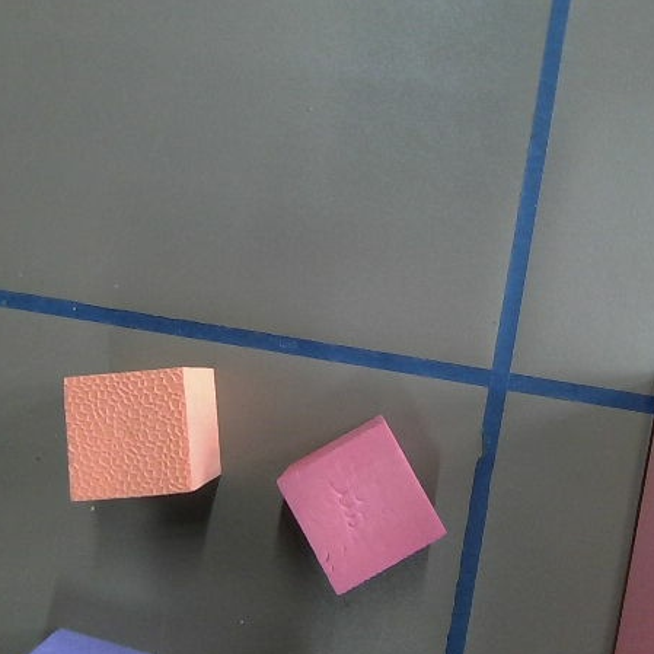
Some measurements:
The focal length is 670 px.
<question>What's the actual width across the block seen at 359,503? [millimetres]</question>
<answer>59 mm.</answer>
